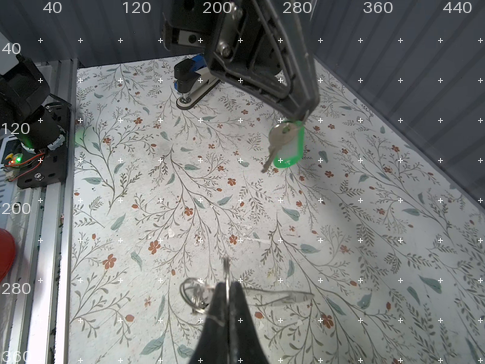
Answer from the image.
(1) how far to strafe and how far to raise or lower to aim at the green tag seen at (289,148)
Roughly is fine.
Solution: 4 cm right / 5 cm up
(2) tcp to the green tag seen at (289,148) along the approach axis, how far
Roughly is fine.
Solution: 6 cm
